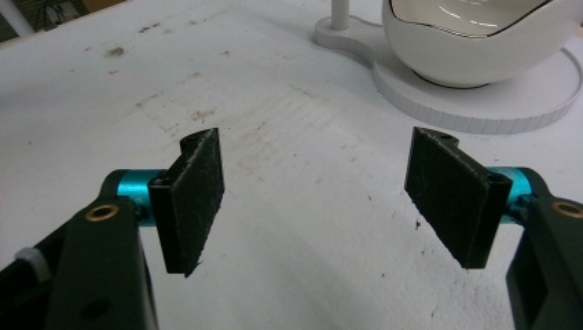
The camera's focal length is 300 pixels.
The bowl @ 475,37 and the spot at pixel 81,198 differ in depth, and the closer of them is the bowl @ 475,37.
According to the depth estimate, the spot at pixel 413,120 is twenty-four centimetres from the camera.
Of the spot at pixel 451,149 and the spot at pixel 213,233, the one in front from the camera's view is the spot at pixel 451,149.
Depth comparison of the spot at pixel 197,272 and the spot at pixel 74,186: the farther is the spot at pixel 74,186.
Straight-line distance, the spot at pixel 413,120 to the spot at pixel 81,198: twenty-seven centimetres.
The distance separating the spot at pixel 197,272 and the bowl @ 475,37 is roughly twenty-two centimetres.
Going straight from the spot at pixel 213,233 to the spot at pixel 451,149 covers fifteen centimetres.
